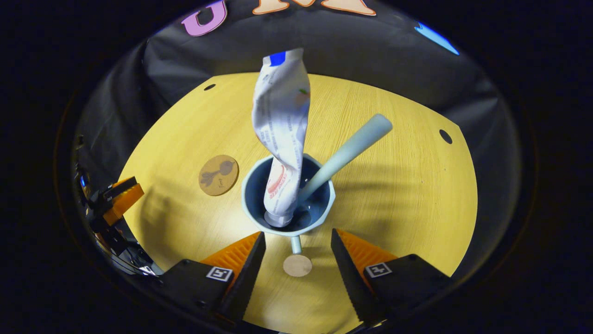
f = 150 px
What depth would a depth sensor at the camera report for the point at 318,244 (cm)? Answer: 17.1 cm
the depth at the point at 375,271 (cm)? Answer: 5.7 cm
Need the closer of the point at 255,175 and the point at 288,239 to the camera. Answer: the point at 255,175
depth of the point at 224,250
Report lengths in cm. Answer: 9.6 cm
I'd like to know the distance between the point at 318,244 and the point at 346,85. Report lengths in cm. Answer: 43.2 cm
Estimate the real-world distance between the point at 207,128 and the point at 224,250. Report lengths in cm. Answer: 31.2 cm
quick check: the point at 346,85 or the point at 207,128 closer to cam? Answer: the point at 207,128
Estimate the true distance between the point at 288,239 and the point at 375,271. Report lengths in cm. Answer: 13.8 cm
